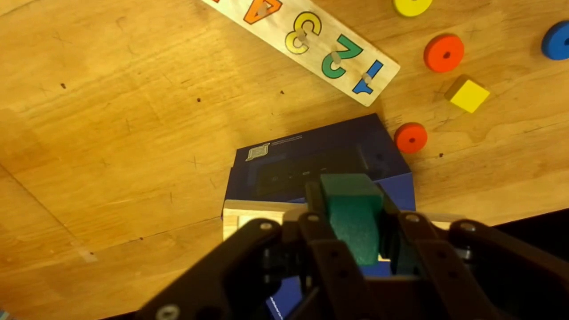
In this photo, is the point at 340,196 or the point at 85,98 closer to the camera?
the point at 340,196

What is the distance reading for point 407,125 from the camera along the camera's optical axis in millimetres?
377

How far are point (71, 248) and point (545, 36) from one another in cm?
64.8

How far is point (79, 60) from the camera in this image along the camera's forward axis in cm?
33.4

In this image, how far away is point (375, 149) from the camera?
12.20 inches

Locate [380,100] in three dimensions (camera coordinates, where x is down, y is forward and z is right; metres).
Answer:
(-0.068, 0.363, 0.106)

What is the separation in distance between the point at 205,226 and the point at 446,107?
34.5 centimetres

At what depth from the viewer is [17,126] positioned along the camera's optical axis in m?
0.374

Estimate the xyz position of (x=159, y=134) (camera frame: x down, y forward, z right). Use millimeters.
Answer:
(-33, 381, -147)

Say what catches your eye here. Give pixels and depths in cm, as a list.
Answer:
- green rectangular block [355,218]: 14.0 cm

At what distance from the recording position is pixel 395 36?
32.6 cm

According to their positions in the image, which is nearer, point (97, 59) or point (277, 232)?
point (277, 232)

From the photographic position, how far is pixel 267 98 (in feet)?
1.177

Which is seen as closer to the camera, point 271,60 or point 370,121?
point 271,60

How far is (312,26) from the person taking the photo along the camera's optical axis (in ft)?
1.014

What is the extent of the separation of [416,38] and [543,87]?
0.521 feet

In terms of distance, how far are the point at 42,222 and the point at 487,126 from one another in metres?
0.593

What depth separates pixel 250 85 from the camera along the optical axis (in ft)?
1.150
